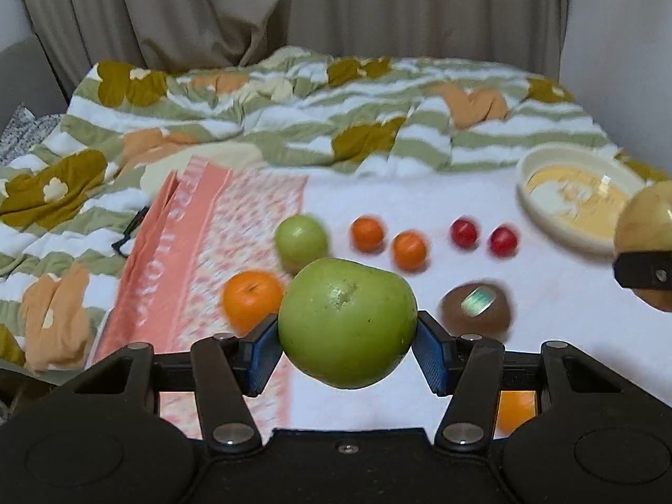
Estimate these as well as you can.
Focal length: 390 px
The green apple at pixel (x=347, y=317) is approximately 47 millimeters in width.
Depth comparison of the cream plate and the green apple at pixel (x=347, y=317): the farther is the cream plate.
